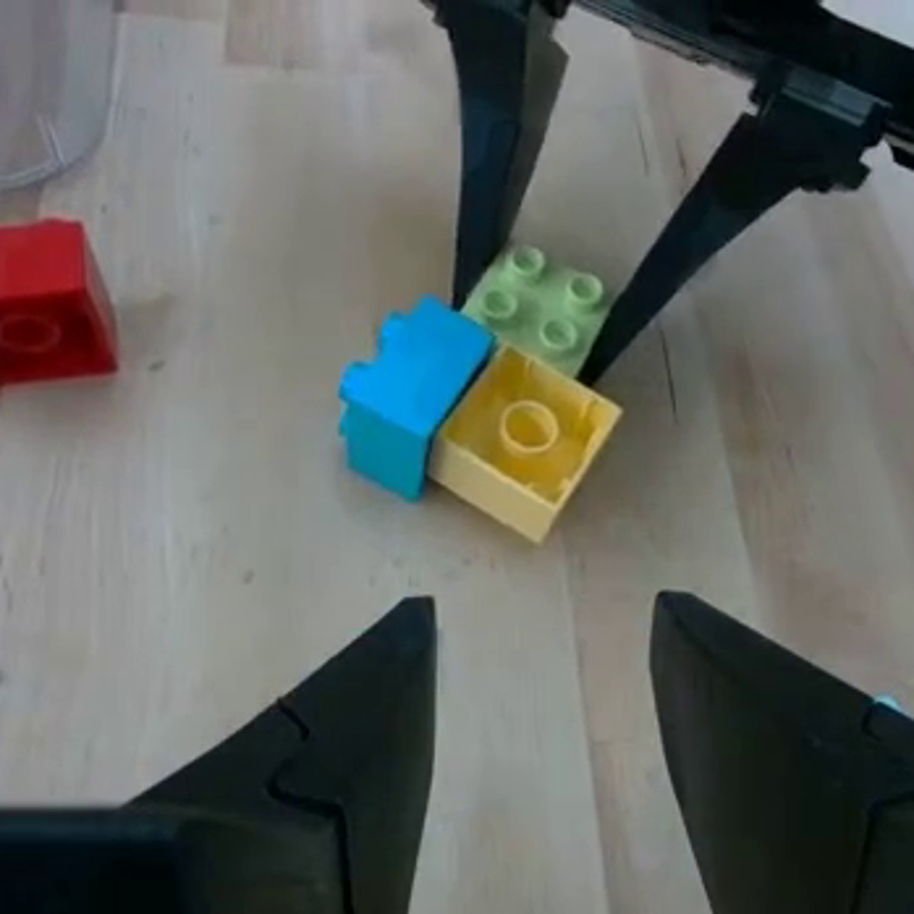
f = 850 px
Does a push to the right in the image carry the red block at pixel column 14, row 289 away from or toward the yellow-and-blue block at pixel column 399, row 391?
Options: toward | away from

toward

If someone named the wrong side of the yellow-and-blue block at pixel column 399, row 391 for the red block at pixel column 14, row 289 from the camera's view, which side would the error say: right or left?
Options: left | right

right

